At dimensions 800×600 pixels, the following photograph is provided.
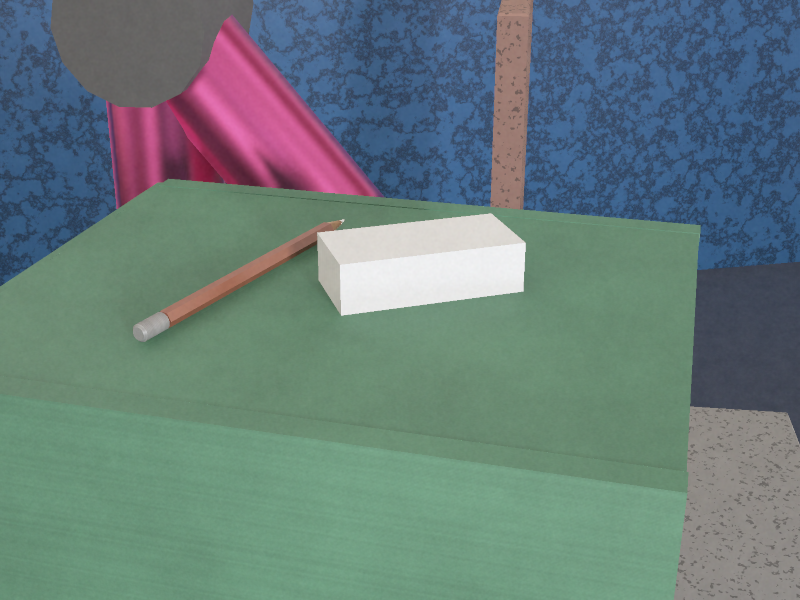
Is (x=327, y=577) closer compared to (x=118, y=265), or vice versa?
(x=327, y=577)

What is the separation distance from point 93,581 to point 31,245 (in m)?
3.547

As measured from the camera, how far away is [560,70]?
152.06 inches

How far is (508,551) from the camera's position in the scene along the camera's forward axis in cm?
34.4

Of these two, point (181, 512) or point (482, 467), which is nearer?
point (482, 467)

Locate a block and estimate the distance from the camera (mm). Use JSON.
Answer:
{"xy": [419, 263], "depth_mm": 434}

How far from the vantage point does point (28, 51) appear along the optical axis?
3.484 metres

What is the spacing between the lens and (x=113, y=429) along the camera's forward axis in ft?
1.202

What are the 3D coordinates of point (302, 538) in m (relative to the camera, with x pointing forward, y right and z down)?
(0.364, -0.033, 0.080)

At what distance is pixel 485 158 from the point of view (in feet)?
12.929

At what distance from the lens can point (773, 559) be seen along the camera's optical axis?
46.38 inches

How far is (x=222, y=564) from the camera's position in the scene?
0.378 m

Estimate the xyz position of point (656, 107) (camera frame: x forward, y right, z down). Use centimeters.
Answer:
(399.3, 94.0, -70.5)

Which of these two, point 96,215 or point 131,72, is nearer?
point 131,72

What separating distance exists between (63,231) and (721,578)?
3039 mm

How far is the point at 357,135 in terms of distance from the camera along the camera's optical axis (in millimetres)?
3811

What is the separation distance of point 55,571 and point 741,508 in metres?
1.019

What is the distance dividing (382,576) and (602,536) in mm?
76
